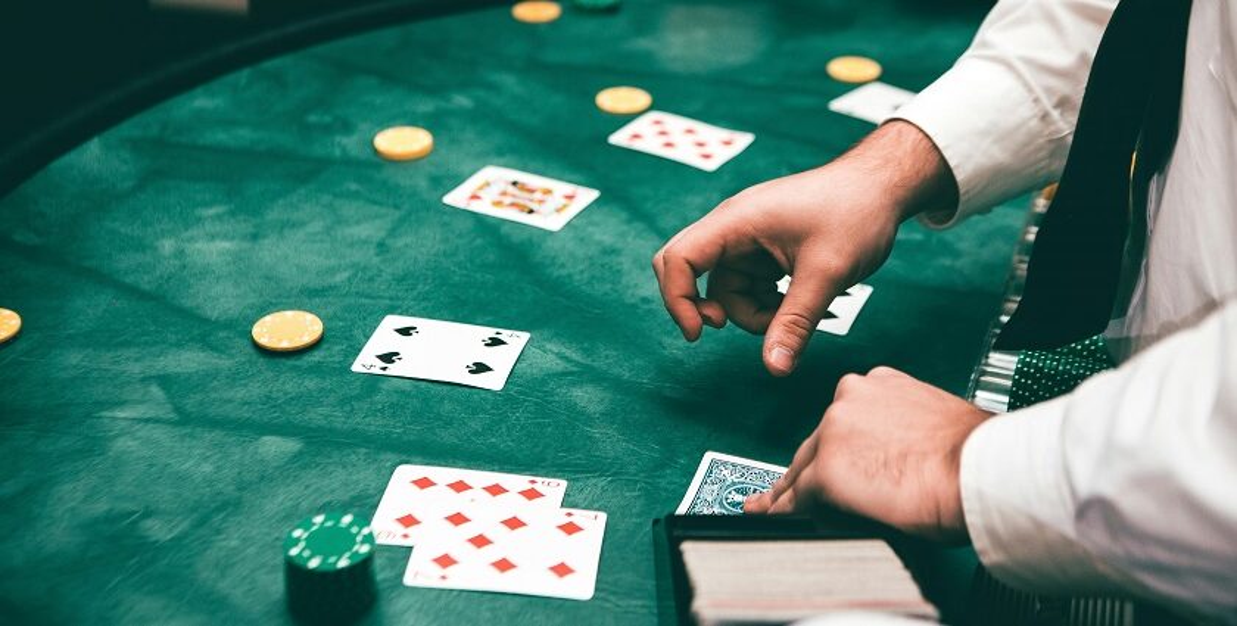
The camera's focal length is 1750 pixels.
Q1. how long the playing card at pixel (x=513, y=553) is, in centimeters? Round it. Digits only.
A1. 8

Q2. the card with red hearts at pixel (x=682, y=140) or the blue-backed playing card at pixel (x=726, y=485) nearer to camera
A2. blue-backed playing card

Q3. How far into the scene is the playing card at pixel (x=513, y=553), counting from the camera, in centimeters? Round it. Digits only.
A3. 75

